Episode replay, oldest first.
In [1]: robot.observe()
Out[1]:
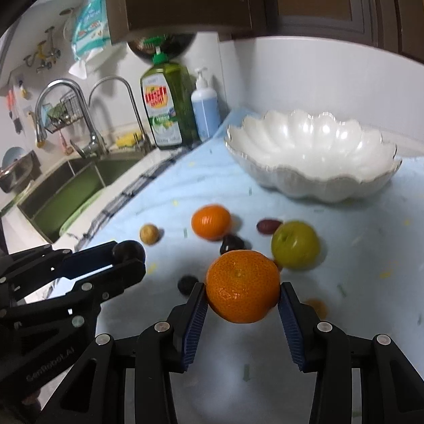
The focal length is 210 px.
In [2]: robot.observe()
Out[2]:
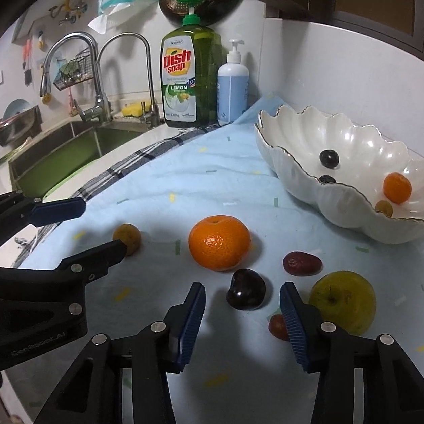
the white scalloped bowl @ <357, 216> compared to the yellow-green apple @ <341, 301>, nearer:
The yellow-green apple
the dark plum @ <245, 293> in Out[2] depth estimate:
5.1 inches
